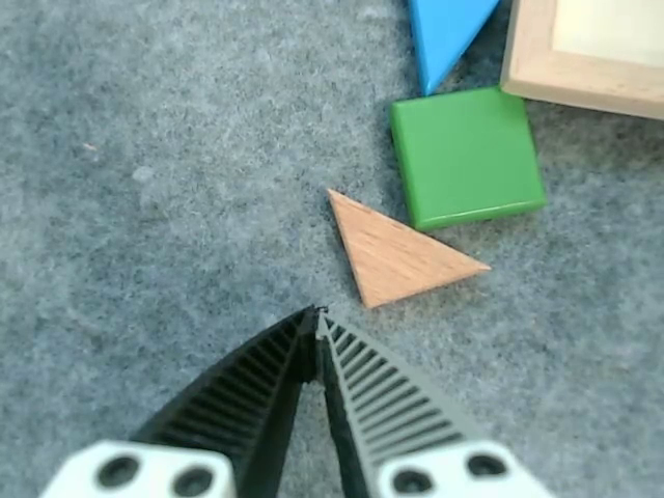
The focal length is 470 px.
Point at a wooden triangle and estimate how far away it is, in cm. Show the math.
Location: (399, 252)
Edges: (370, 307), (409, 227)
Size in the image = √((409 − 370)² + (307 − 227)²) = 89 px
Real size ≈ 2.4 cm
Distance from the camera = focal length × real size / size in the image = 470 × 2.4 / 89 = 12.7 cm
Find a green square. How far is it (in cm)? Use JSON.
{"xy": [467, 156], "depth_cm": 12.6}
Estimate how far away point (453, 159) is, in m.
0.126
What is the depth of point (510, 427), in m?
0.130
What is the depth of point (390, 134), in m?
0.137
